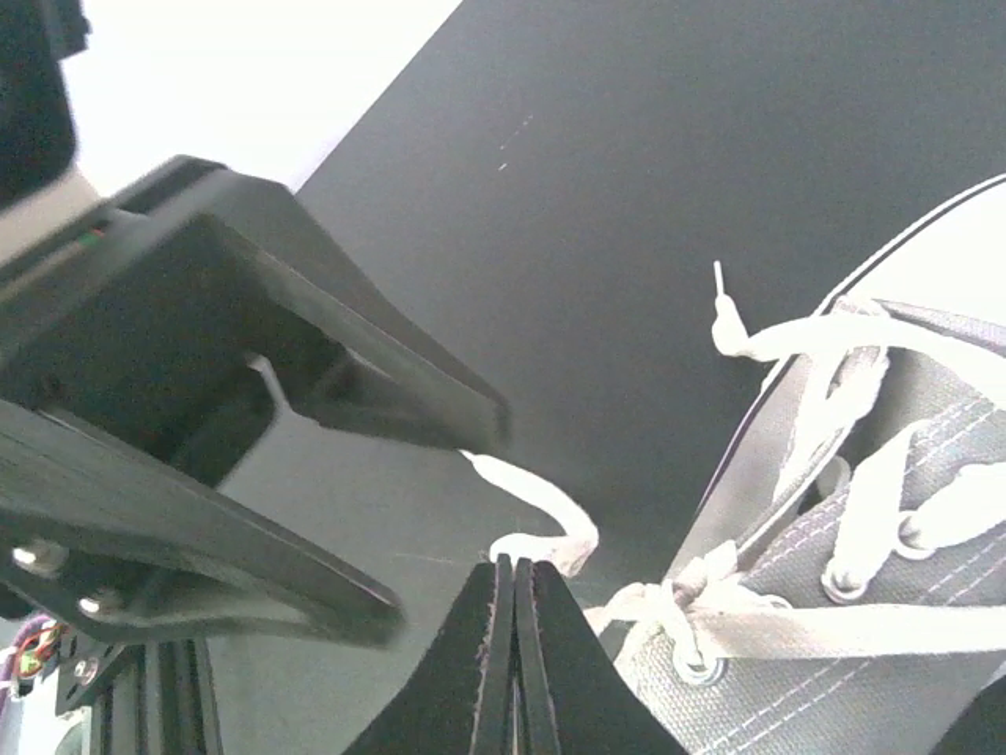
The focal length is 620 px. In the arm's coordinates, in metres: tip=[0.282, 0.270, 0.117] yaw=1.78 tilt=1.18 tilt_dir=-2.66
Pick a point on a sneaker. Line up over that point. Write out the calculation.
Sneaker: at (826, 614)
Going straight down, the gripper lands at: (641, 656)
Error right in the picture: about 0.036 m
Error up in the picture: about 0.006 m
Picture right, in the arm's axes = (cos(yaw), sin(yaw)) = (cos(1.78), sin(1.78)) = (-0.208, 0.978)
Picture up, in the arm's axes = (-sin(yaw), cos(yaw)) = (-0.978, -0.208)
Move = error right * picture right + error up * picture up = 0.036 * (-0.208, 0.978) + 0.006 * (-0.978, -0.208) = (-0.013, 0.034) m
Target = tip + move = (0.282, 0.270) + (-0.013, 0.034) = (0.269, 0.304) m
Length of the move = sqrt((-0.013)^2 + 0.034^2) = 0.036 m
Lined up to begin with (within 0.02 m)? 0.036 >= 0.02, so no
